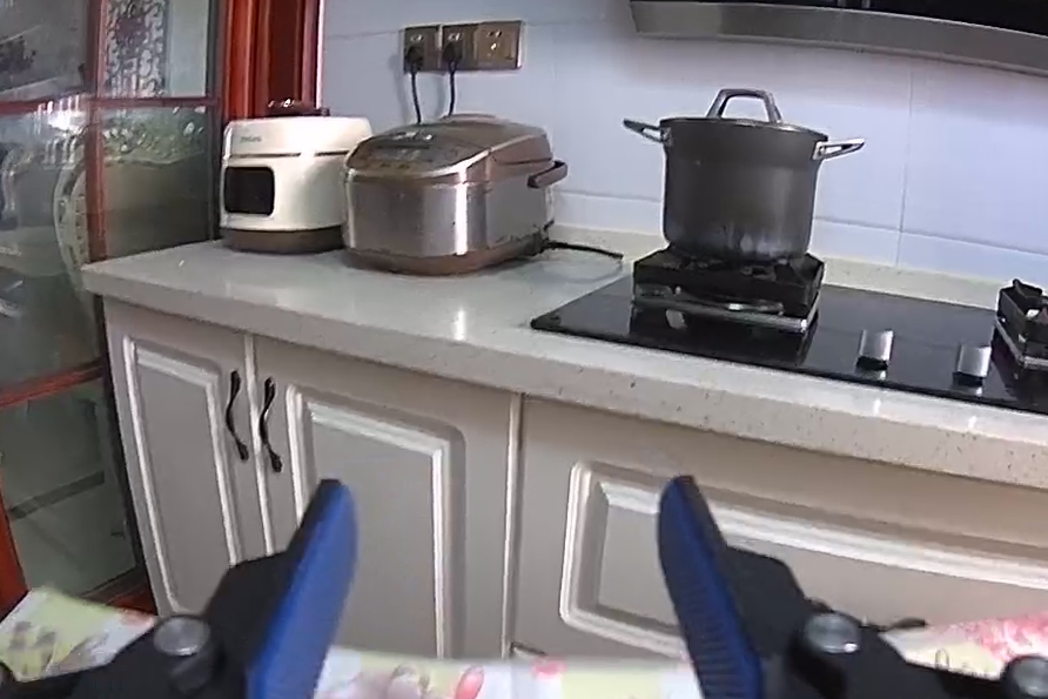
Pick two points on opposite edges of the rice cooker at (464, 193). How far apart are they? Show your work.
Real size ≈ 30.5 cm
Opposite edges: (348, 193), (550, 193)
Size in the image = 550 − 348 = 202 px
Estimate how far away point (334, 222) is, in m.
1.122
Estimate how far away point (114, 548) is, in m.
1.332
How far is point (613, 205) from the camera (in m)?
1.229
